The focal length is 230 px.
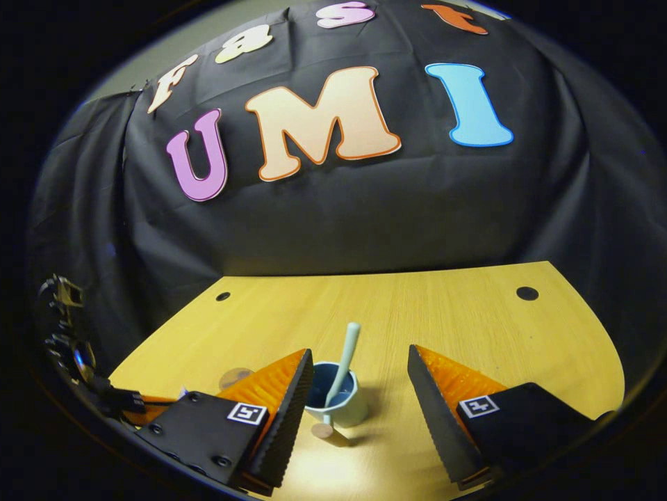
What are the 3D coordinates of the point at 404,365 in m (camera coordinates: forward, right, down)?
(0.290, 0.106, 0.203)

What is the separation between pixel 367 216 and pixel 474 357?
1.398ft

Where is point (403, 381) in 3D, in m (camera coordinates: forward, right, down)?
(0.260, 0.096, 0.217)

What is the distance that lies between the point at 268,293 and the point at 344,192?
0.39m

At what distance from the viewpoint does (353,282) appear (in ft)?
1.92

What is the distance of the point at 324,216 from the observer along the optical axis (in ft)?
1.88

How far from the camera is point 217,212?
2.010ft

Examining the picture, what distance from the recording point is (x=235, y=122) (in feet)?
1.56

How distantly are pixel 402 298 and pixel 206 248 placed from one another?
643 mm

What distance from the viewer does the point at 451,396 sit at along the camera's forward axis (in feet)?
0.24

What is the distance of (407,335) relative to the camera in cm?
35.4

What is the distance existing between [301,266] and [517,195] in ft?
2.13

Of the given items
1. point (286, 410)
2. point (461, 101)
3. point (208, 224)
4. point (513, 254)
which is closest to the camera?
point (286, 410)

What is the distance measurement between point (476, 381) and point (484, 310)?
1.141 ft

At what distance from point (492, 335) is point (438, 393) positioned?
309 millimetres

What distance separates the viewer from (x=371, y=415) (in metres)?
0.22

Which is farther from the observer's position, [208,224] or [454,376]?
[208,224]

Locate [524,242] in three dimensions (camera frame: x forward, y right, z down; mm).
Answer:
(439, 511, -30)

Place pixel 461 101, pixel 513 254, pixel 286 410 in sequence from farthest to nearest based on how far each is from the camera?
1. pixel 513 254
2. pixel 461 101
3. pixel 286 410

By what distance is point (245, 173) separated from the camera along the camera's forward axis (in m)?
0.55

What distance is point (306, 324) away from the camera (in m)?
0.46

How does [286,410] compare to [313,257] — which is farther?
[313,257]

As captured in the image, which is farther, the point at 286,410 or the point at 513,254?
the point at 513,254
